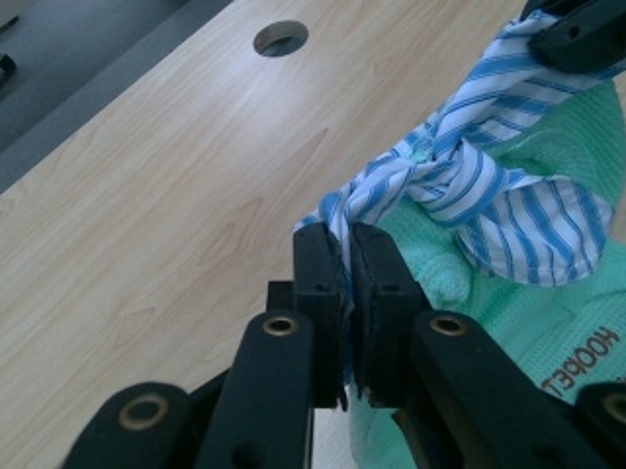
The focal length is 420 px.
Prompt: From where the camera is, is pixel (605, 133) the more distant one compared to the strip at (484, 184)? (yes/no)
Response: Yes.

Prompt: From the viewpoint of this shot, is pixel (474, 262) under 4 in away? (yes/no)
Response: No.

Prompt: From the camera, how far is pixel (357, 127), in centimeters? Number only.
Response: 29.9

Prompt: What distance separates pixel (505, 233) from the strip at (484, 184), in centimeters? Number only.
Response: 2.1

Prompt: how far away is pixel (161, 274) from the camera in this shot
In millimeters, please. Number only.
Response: 266

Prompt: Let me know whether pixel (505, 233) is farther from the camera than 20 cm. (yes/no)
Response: No.

